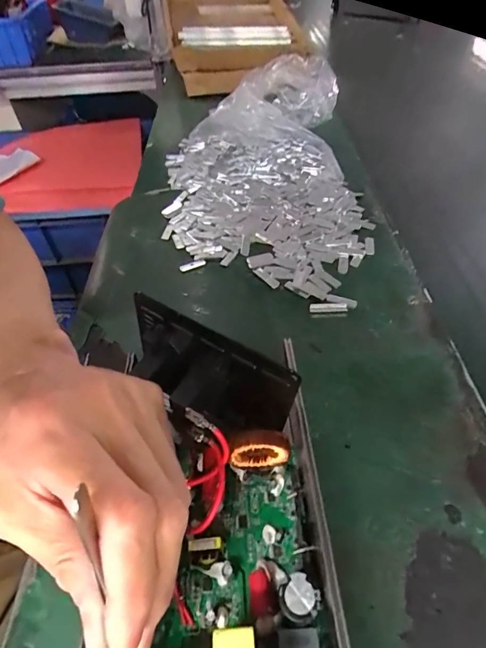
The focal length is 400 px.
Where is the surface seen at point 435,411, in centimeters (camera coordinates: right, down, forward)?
(12.9, 5.8, 26.4)

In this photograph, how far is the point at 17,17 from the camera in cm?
74.8

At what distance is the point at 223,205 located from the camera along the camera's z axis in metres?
0.43

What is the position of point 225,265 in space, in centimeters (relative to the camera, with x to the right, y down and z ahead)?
(-1.6, -5.6, 37.6)

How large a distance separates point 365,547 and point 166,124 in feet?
2.77

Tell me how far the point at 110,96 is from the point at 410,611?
1007 millimetres

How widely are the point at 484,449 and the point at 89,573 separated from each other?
22.7cm

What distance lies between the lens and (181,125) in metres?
0.80

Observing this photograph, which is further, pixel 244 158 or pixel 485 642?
pixel 244 158

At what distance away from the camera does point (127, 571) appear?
4.85 inches

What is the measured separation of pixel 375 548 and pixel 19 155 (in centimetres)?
91.4

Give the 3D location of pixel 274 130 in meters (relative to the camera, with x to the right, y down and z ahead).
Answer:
(0.042, -0.255, 0.521)

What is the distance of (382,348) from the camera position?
0.30 m

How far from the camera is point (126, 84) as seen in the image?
0.85 metres

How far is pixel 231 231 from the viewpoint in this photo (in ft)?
1.33

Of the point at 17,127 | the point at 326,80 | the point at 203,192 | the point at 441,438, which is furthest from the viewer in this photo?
the point at 17,127

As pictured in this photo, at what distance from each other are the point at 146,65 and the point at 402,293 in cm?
75.9

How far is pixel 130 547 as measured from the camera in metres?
0.12

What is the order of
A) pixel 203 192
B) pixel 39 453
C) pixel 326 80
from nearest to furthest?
pixel 39 453 < pixel 203 192 < pixel 326 80

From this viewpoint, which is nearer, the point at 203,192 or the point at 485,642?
the point at 485,642

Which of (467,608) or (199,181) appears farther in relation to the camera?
(199,181)

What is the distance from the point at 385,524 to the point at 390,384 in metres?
0.10

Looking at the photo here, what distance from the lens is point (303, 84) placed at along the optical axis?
57.4 centimetres
